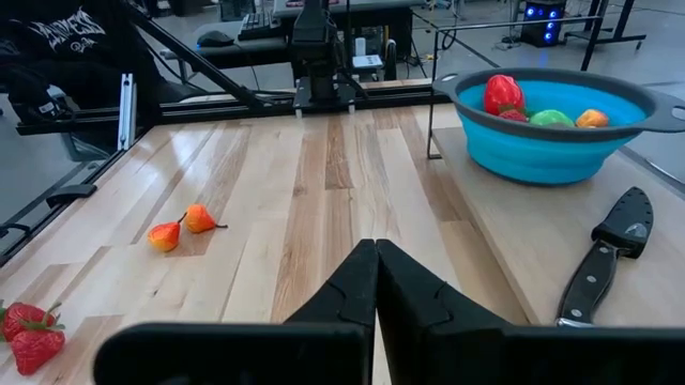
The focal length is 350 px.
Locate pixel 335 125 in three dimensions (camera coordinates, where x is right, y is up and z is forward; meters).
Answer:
(-0.014, 0.129, 0.656)

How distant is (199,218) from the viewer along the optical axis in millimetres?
410

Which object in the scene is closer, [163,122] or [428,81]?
[163,122]

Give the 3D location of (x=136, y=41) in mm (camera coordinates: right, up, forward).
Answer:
(-383, 285, 641)

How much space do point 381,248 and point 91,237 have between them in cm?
45.7

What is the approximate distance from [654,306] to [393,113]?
1.702ft

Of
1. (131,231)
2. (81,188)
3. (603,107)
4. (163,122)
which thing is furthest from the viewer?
(163,122)

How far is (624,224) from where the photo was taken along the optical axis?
0.290m

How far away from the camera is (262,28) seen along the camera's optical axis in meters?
1.067

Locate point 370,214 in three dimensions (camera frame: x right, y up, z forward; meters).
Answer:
(0.034, -0.024, 0.426)

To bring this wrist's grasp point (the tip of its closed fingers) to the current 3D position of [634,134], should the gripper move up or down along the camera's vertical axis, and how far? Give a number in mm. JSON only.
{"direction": "up", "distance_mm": 70}

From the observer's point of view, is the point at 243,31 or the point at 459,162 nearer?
the point at 459,162

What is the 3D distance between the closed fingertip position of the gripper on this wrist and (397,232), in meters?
0.291

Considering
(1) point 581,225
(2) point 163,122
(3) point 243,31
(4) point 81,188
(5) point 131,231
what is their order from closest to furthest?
(1) point 581,225
(5) point 131,231
(4) point 81,188
(2) point 163,122
(3) point 243,31

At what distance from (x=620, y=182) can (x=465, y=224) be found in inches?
6.28

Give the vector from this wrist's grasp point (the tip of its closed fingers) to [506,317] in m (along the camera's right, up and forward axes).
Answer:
(0.129, -0.086, 0.186)

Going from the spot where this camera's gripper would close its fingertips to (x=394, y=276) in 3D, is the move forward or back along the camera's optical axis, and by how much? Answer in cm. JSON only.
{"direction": "back", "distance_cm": 3.0}

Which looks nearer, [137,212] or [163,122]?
[137,212]

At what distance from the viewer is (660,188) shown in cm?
34.3

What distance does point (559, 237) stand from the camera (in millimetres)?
301

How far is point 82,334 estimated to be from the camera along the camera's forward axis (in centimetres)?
31.0

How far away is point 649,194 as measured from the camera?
0.339 meters

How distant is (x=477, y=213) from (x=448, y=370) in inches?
12.31

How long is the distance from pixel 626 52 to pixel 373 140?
4.323m

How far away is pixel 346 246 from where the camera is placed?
382 millimetres

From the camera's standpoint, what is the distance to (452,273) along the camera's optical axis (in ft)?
1.115

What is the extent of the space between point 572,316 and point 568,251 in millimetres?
77
